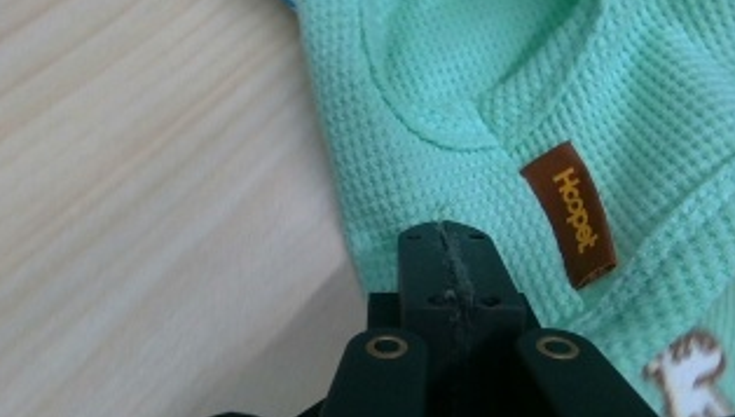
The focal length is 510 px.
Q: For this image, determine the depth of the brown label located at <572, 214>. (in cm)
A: 10.0 centimeters.
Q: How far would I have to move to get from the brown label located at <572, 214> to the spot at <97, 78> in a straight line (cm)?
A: 12.0 centimeters.
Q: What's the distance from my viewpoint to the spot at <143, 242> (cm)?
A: 11.8 centimeters.
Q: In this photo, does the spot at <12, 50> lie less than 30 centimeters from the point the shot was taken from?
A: Yes.
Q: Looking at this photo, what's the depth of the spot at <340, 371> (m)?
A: 0.065 meters.
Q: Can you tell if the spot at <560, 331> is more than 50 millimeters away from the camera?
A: Yes.
